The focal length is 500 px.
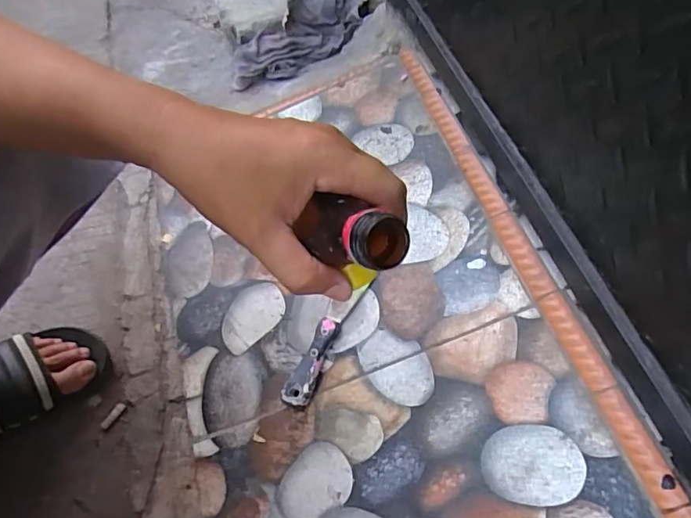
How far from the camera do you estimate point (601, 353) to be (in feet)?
1.516

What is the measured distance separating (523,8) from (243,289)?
42.4cm

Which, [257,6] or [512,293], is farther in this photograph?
[257,6]

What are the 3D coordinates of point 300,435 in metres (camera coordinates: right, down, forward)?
(-0.047, 0.180, 0.519)

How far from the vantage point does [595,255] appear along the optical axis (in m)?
0.430

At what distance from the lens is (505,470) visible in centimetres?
45.8

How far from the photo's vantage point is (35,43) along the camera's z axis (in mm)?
280

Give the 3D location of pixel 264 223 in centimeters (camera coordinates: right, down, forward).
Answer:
(-4.2, -1.9, 25.6)

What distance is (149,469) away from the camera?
21.67 inches

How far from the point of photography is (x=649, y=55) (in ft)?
0.988

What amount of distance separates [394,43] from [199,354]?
0.499m

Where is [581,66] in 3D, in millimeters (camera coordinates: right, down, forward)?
(178, -146, 370)

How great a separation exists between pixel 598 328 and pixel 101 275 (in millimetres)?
613

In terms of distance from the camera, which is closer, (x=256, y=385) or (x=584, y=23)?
(x=584, y=23)

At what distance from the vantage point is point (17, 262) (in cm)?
40.0

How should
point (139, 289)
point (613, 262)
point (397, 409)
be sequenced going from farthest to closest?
point (139, 289) → point (397, 409) → point (613, 262)

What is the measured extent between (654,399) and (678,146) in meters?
0.231

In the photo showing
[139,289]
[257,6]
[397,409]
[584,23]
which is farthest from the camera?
[257,6]

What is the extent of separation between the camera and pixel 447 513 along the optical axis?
0.458m

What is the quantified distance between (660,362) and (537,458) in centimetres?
13.8

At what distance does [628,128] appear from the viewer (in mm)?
343

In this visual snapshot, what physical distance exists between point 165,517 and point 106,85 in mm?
446

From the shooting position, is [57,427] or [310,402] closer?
[310,402]
